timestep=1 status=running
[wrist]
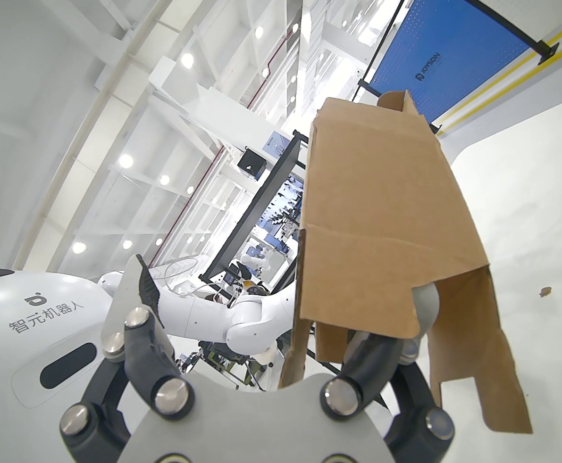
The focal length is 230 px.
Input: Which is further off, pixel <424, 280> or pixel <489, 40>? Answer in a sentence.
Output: Ranking pixel <424, 280> and pixel <489, 40> by depth, the farther comes out as pixel <489, 40>.
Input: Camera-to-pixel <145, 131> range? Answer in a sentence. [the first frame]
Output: Seen from the camera, pixel <145, 131> lies at a depth of 3.63 meters.
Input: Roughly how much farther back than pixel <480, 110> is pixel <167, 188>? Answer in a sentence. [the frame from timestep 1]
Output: Taking pixel <480, 110> as the reference, pixel <167, 188> is farther away by 3.13 meters.
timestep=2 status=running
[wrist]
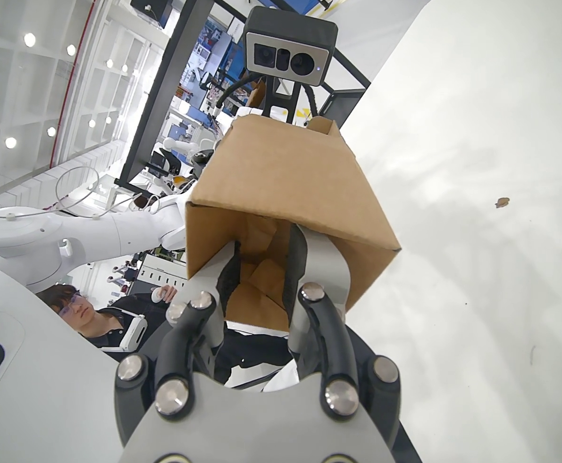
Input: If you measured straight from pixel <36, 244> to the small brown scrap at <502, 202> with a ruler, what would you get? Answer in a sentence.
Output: Going straight from pixel <36, 244> to the small brown scrap at <502, 202> covers 0.62 meters.
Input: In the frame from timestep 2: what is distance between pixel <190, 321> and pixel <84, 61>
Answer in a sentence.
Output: The direct distance between pixel <190, 321> and pixel <84, 61> works out to 5.76 meters.
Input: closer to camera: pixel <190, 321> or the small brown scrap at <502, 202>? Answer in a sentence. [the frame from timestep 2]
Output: Of pixel <190, 321> and the small brown scrap at <502, 202>, the one in front from the camera's view is pixel <190, 321>.
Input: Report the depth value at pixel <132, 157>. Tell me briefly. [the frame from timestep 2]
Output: The depth at pixel <132, 157> is 0.74 meters.
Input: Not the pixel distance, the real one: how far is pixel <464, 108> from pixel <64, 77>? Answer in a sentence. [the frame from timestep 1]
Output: Measured point to point, pixel <464, 108> and pixel <64, 77> are 4.16 meters apart.
